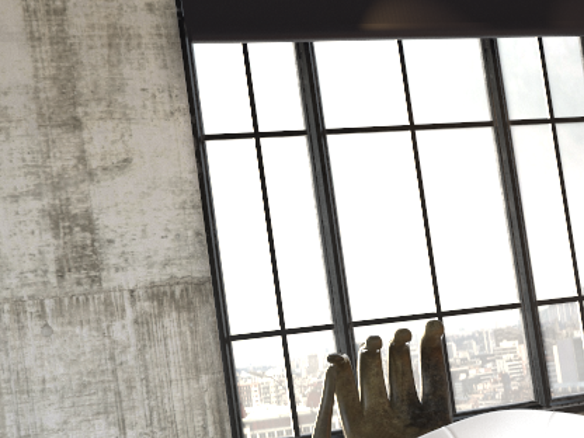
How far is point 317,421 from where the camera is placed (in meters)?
5.64

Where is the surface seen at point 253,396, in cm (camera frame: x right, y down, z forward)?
(-19, 90, 627)

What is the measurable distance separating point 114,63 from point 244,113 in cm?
72

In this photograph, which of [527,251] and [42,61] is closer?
[42,61]

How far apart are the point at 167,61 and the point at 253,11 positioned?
0.53 m

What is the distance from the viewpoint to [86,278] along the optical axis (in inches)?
237

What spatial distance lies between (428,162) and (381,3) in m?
0.89

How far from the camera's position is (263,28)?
6.42m

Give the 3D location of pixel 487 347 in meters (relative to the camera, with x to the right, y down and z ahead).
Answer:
(1.07, 0.70, 6.72)

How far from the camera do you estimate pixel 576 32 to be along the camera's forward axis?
7004 mm

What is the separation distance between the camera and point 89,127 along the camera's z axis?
6.18 metres

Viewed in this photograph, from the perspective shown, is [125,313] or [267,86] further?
[267,86]

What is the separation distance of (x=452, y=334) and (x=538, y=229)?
32.4 inches

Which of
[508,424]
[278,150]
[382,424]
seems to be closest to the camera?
[508,424]

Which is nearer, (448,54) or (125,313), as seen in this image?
(125,313)

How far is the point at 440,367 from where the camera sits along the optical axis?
19.5ft

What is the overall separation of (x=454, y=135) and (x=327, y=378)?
1.89 metres

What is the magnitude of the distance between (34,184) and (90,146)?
0.33m

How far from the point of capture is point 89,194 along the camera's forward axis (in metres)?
6.11

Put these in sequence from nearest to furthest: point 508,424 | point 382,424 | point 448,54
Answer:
point 508,424 → point 382,424 → point 448,54

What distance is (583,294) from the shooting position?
6.97 meters

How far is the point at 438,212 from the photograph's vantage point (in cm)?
678

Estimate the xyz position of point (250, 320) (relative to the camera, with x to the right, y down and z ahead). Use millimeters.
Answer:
(-209, 519, 6346)
